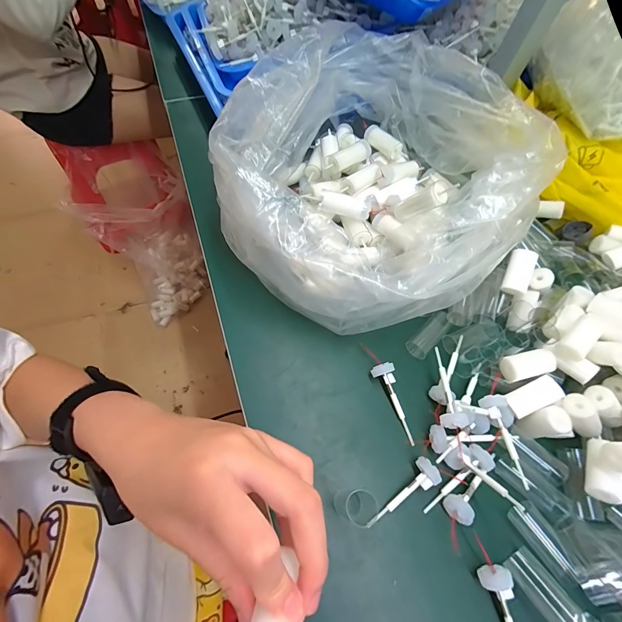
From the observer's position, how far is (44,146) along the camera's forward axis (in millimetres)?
1501

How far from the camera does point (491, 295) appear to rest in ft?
1.093

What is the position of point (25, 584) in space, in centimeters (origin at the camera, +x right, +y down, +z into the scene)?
(-21.2, 20.1, 24.8)

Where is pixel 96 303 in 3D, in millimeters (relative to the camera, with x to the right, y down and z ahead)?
(-738, -29, 1104)

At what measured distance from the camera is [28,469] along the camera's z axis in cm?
31.3

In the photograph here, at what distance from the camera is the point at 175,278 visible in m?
1.140

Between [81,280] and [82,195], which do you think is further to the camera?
[81,280]

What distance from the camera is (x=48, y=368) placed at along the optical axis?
30.8cm

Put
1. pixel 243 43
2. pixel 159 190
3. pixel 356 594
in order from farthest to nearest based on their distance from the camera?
pixel 159 190 > pixel 243 43 > pixel 356 594

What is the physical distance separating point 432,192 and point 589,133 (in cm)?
23.4

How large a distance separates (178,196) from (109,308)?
1.533 feet

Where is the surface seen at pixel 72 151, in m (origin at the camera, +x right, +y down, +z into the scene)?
(-0.657, -0.441, 0.862)

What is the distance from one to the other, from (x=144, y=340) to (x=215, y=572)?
3.464 feet

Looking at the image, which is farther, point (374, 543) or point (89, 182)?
point (89, 182)

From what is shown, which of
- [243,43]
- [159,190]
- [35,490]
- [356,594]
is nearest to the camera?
[356,594]

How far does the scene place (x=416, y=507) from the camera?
0.269 meters

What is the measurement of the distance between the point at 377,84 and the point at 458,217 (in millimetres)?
238

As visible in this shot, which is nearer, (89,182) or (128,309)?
(89,182)

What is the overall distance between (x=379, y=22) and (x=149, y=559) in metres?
0.731

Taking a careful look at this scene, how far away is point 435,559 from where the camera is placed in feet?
0.836

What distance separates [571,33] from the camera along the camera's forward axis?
372 millimetres

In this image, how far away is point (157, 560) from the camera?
0.372 m

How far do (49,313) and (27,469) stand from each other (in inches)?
39.78
